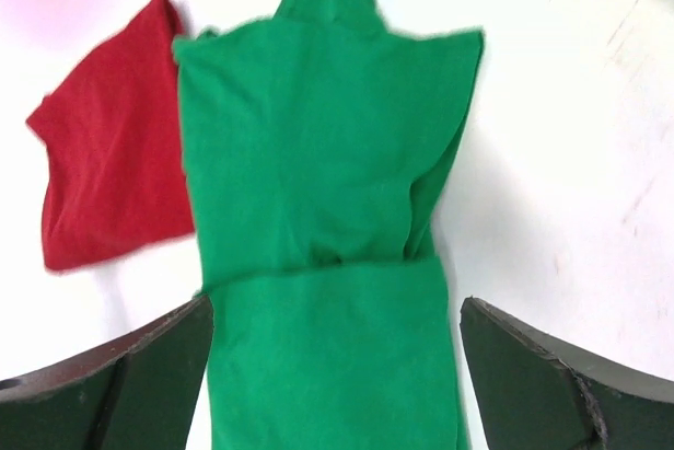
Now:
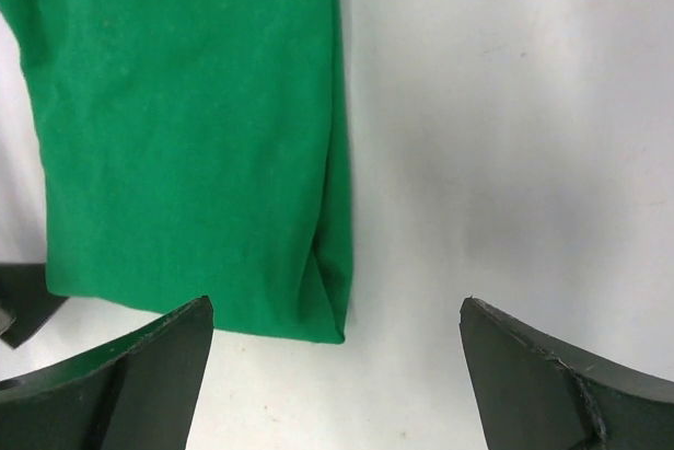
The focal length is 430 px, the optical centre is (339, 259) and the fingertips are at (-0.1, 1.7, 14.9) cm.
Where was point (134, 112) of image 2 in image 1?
[296, 394]
